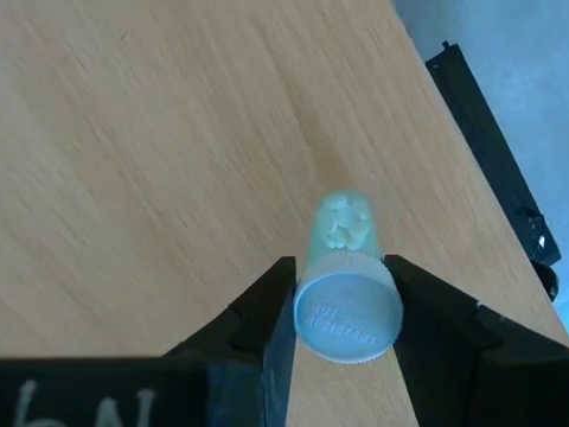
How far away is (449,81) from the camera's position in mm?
633

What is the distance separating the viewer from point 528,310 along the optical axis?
15.8 cm

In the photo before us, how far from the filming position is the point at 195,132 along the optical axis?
0.14m

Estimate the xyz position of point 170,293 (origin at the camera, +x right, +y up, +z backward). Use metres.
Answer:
(-0.044, -0.031, -0.148)

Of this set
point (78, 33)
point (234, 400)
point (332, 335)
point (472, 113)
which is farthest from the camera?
point (472, 113)

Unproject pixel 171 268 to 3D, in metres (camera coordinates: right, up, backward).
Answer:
(-0.043, -0.021, -0.147)

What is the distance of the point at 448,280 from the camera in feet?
0.51

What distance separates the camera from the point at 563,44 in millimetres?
1103

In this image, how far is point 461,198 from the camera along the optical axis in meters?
0.15

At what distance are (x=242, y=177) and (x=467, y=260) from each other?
0.10m

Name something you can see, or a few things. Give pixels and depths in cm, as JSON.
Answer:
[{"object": "pale green bottle", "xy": [343, 225], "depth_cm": 12.3}]

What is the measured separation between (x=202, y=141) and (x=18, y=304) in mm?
91

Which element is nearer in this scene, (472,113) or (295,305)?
(295,305)

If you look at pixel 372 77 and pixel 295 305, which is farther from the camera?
pixel 372 77

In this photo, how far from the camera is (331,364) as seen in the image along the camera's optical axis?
0.513ft

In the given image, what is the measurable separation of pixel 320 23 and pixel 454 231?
9.6 centimetres

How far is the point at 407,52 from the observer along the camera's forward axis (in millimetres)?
142

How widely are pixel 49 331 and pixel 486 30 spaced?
1292mm
